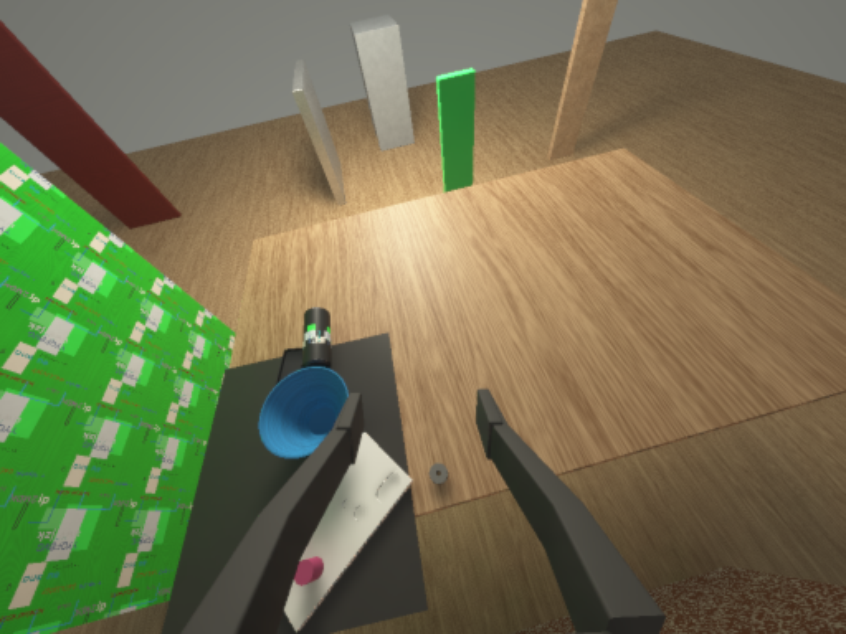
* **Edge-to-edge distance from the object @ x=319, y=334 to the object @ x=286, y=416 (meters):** 0.031 m
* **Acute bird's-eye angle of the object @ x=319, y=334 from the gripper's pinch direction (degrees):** 79 deg
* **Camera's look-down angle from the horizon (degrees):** 54 deg
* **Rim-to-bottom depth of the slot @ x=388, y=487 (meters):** 0.006 m
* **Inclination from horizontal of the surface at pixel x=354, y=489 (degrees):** 0 deg
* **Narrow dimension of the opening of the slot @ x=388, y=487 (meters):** 0.023 m
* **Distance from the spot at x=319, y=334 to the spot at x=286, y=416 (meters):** 0.158 m
